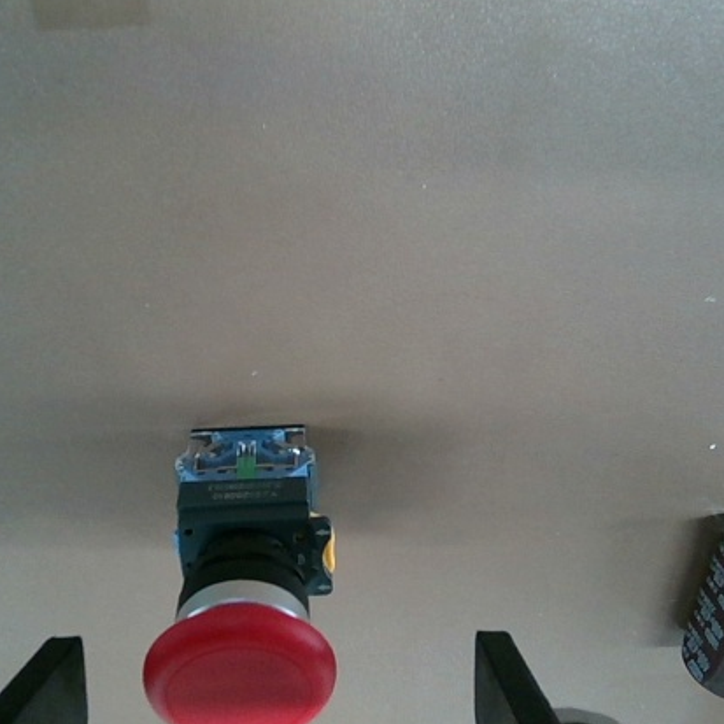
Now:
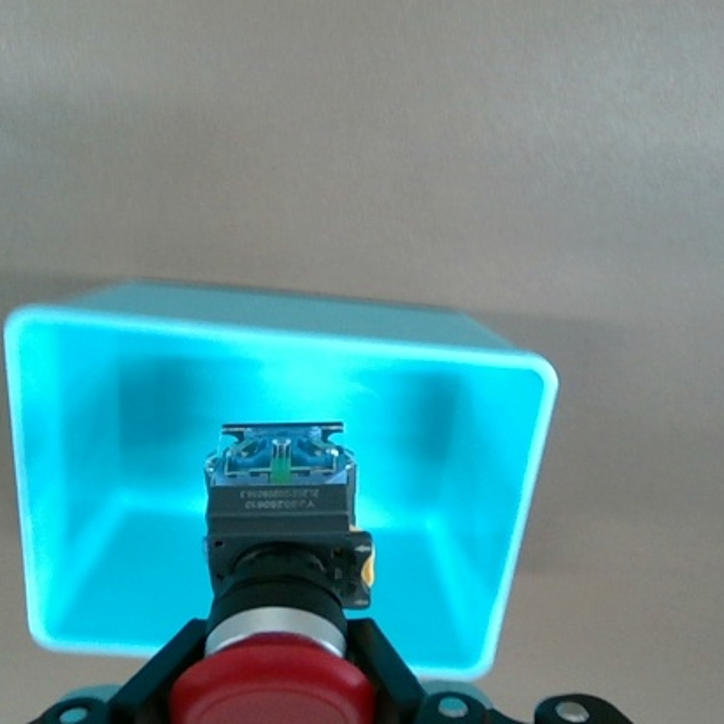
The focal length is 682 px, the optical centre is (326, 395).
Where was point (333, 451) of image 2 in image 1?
moved
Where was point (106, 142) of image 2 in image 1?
out of view
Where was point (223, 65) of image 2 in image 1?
out of view
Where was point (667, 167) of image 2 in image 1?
out of view
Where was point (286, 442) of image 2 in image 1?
moved
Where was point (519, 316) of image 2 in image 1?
out of view
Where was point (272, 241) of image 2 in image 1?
out of view
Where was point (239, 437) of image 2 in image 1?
moved
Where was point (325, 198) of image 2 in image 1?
out of view
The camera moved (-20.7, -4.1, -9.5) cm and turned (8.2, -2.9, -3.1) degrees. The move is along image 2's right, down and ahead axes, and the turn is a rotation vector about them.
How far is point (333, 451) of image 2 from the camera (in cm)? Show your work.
Match in image 1: it moved, so can't triangulate
Depth ~ 17.9 cm
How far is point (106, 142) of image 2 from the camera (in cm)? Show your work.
Match in image 1: out of view, so can't triangulate
Depth ~ 22.2 cm
